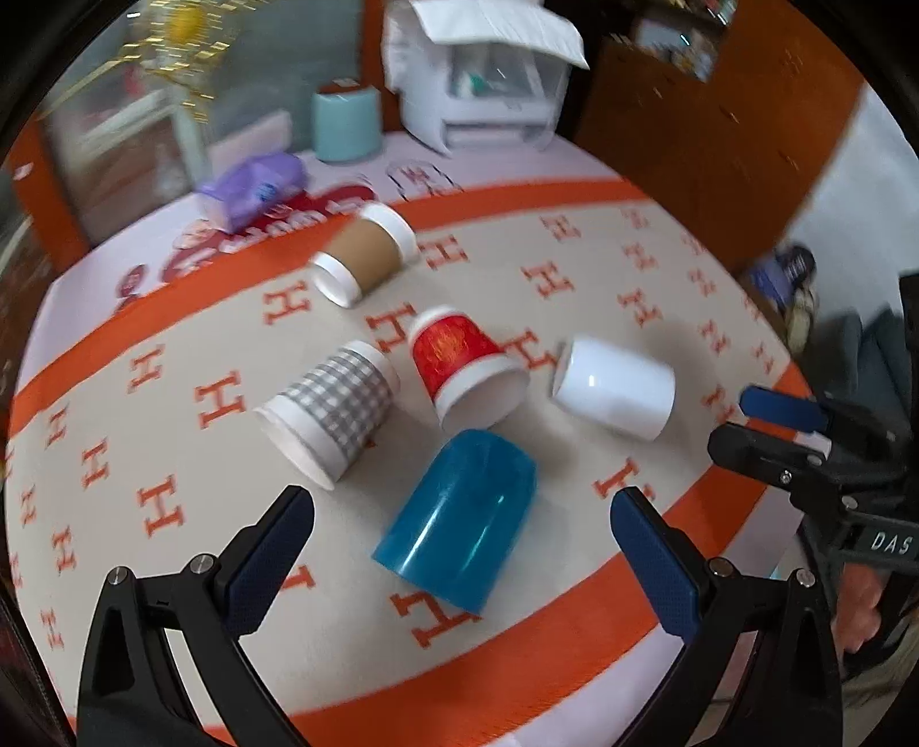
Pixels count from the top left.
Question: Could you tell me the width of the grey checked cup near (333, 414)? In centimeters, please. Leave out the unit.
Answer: 6.0

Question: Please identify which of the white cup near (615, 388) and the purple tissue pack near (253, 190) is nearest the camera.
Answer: white cup

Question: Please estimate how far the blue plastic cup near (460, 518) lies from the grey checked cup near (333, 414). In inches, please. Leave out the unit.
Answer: 3.7

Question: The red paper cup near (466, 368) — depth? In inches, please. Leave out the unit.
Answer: 8.6

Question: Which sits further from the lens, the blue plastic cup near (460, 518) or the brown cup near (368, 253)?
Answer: brown cup

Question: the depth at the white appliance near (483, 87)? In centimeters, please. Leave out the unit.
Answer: 39.2

